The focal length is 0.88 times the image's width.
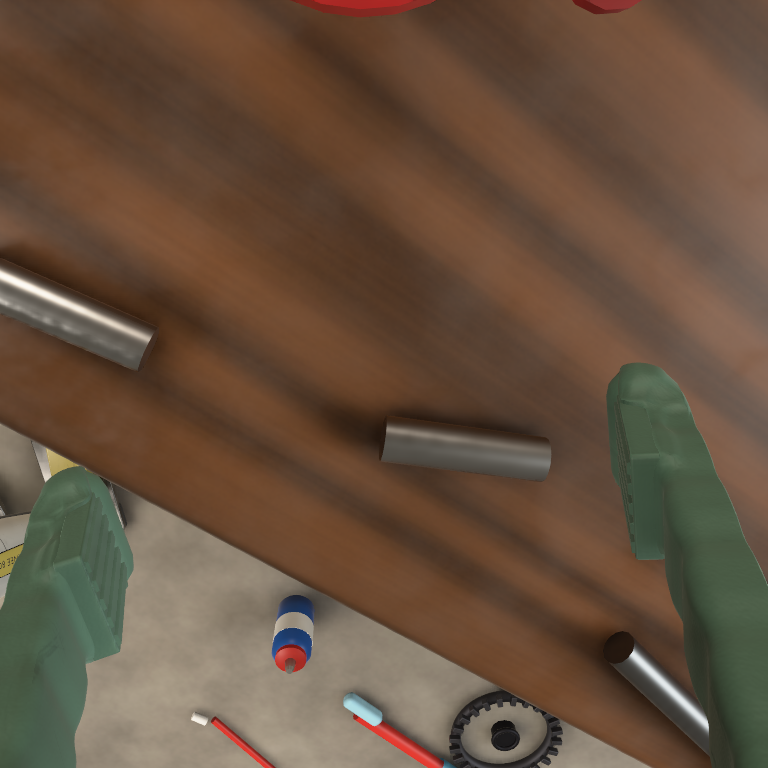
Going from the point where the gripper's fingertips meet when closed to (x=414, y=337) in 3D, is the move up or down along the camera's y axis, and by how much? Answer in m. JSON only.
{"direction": "up", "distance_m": 0.042}

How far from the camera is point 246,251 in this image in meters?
0.273

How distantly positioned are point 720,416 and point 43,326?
0.951ft

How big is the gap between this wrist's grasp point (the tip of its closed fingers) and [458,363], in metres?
0.128

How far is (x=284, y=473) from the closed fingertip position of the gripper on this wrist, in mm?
140

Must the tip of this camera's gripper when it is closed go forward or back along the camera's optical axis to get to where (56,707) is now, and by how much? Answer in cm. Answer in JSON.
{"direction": "back", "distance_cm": 6.2}

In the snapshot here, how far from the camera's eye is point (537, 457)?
0.291m

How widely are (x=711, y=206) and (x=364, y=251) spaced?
142 millimetres

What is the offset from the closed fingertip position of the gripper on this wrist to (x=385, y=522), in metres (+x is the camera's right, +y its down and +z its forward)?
(0.006, 0.043, 0.145)

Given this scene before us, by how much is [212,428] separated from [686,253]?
0.215 m

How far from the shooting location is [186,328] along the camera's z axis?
0.928 ft

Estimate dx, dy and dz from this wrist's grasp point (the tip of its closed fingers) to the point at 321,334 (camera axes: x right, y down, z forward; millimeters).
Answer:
(-21, -43, 111)

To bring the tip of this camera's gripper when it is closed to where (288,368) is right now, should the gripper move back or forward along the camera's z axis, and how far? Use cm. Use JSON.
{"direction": "forward", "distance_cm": 11.6}

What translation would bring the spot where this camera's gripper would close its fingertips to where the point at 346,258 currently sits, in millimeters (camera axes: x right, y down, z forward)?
(-10, -73, 100)

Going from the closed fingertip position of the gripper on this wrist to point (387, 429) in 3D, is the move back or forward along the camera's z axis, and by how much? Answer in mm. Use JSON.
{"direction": "forward", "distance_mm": 110}

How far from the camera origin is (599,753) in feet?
4.733

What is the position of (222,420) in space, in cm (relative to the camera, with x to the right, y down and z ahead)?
(-7.1, 1.6, 29.8)

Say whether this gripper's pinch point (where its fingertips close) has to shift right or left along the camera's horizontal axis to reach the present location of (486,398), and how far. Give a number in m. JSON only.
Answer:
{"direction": "right", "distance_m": 0.051}

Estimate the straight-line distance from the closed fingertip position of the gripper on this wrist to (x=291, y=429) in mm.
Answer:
131

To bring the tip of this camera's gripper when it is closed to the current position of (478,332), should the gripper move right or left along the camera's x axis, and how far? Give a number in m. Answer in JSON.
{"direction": "right", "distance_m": 0.046}
